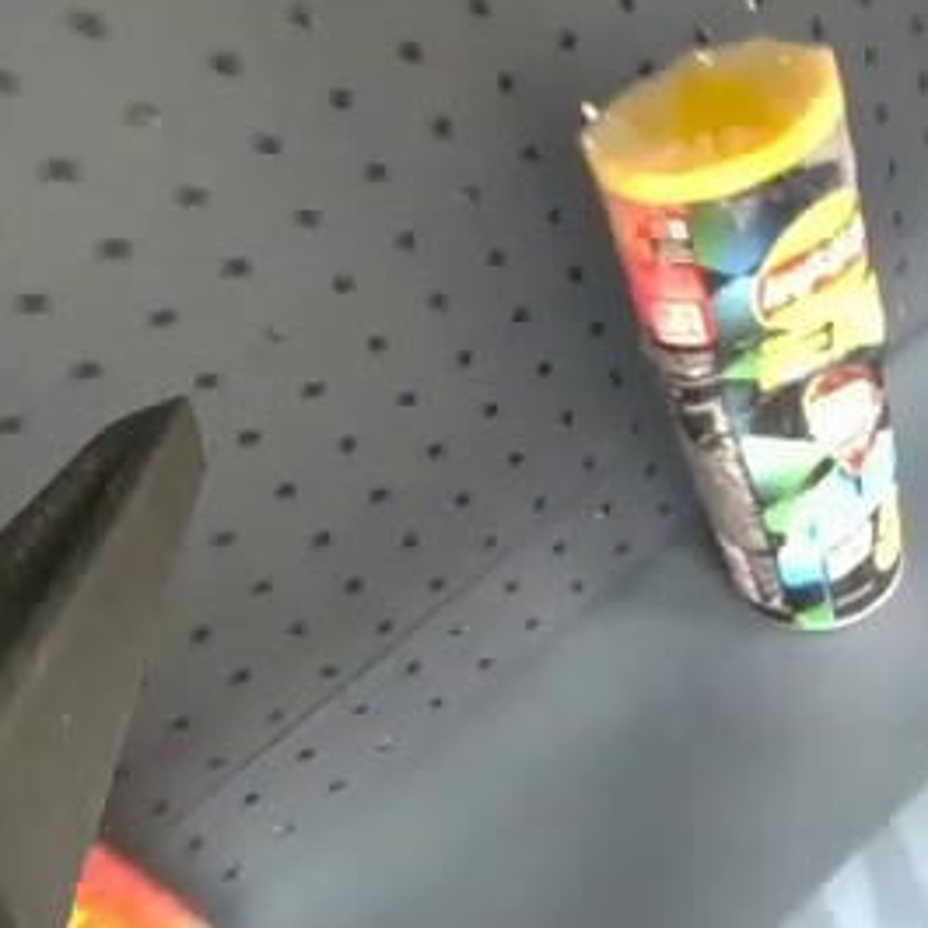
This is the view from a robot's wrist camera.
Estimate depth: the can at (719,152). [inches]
About 11.6 inches.

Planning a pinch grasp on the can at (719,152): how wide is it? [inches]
About 3.0 inches.

